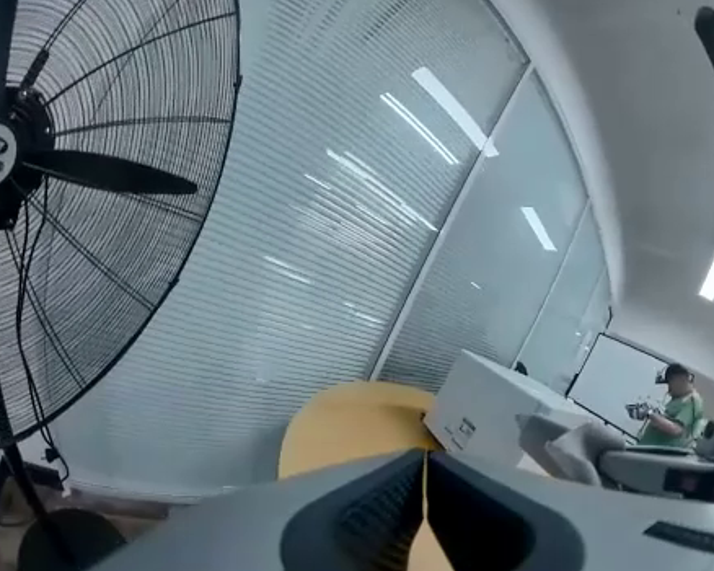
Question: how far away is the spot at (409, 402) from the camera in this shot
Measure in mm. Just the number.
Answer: 759

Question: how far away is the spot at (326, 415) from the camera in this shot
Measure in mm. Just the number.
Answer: 526

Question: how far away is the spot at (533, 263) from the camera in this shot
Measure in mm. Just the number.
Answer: 1179

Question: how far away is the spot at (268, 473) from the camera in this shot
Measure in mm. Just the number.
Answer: 831

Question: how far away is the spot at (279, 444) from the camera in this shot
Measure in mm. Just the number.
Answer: 831

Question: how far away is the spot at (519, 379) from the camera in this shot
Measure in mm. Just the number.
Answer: 480

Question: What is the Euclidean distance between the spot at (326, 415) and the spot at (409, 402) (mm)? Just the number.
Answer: 356

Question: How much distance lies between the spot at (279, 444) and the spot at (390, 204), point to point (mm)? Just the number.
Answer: 952

